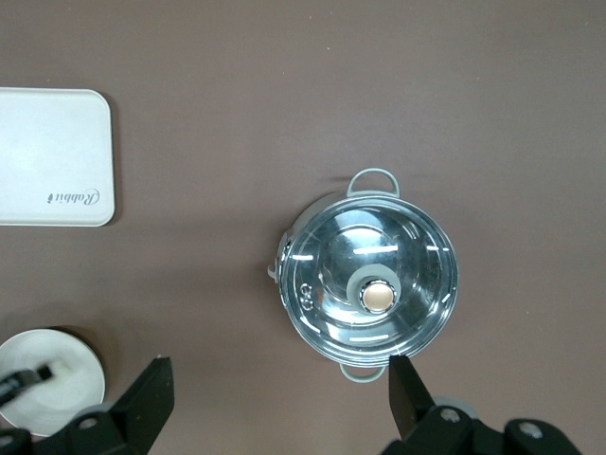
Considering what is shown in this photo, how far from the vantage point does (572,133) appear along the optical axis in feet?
1.988

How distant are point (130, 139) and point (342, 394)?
1.887 feet

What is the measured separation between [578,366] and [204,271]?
0.695 metres

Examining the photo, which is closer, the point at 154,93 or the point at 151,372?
the point at 151,372

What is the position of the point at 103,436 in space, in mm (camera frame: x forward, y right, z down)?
(97, -54, 56)

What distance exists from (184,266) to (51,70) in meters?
0.379

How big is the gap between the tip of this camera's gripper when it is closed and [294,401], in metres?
0.561

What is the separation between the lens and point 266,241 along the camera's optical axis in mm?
625

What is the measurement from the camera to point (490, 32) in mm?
584

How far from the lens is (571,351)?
658 millimetres

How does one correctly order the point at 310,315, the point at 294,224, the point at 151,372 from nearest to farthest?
1. the point at 151,372
2. the point at 310,315
3. the point at 294,224

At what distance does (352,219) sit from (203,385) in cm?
40.1

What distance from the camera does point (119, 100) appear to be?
1.936 ft

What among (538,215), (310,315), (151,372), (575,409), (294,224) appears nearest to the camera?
(151,372)

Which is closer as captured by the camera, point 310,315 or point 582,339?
point 310,315

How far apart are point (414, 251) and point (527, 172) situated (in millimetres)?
252

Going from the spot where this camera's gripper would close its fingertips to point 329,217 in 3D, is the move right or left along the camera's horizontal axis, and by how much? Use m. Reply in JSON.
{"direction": "right", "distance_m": 0.044}

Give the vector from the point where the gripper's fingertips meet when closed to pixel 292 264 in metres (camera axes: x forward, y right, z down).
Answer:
(0.357, -0.008, -0.009)

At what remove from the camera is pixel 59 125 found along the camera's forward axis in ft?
1.933

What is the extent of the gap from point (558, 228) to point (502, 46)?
1.049ft

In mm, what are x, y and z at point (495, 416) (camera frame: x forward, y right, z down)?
(673, 353, 348)

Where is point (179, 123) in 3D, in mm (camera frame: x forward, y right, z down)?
(597, -206, -172)

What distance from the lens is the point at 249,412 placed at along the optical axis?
66.6 cm

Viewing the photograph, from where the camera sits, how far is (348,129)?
602 mm

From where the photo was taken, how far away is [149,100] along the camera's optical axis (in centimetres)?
59.1

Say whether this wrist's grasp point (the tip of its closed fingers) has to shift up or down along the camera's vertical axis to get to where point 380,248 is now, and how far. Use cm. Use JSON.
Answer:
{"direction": "up", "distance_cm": 2.8}
